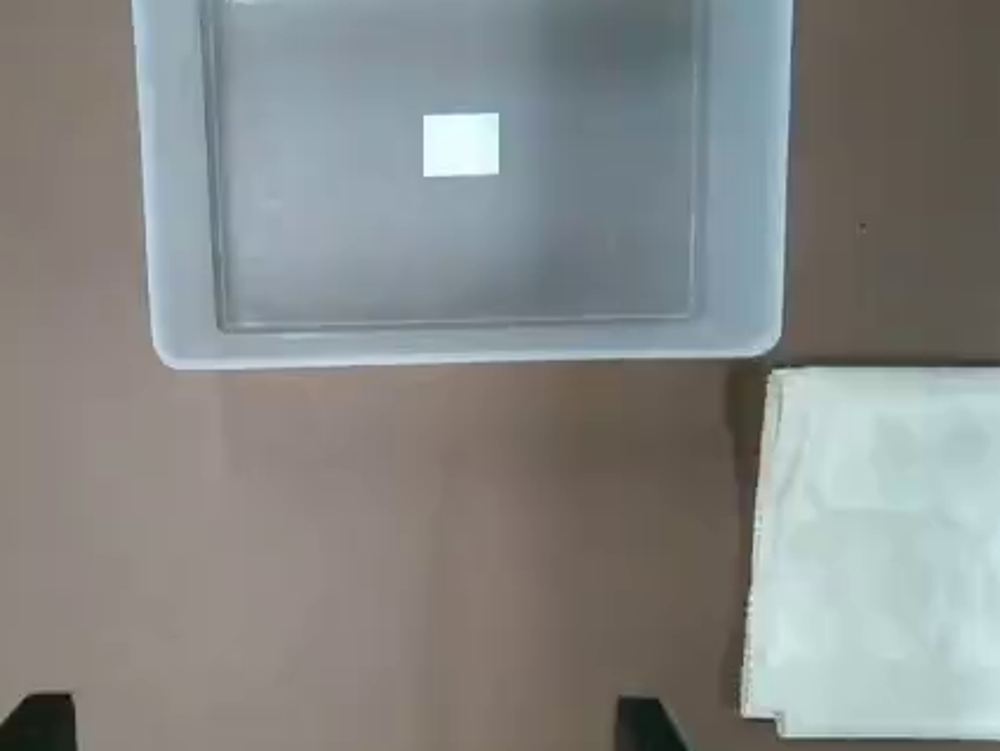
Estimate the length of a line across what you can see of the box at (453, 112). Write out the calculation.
Physical size ~ 32.4 cm
Edge pixels: (139, 120), (788, 105)
Size in pixels = sqrt((788 - 139)**2 + (120 - 105)**2) = 649 px
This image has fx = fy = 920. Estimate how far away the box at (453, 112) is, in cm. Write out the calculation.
Depth = focal length * physical size / size in pixels = 920 * 32.4 / 649 = 45.9 cm
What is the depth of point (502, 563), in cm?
58.8
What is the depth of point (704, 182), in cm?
55.3
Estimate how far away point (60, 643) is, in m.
0.60
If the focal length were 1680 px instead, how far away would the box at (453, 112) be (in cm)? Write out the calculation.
Depth = focal length * physical size / size in pixels = 1680 * 32.4 / 649 = 83.9 cm
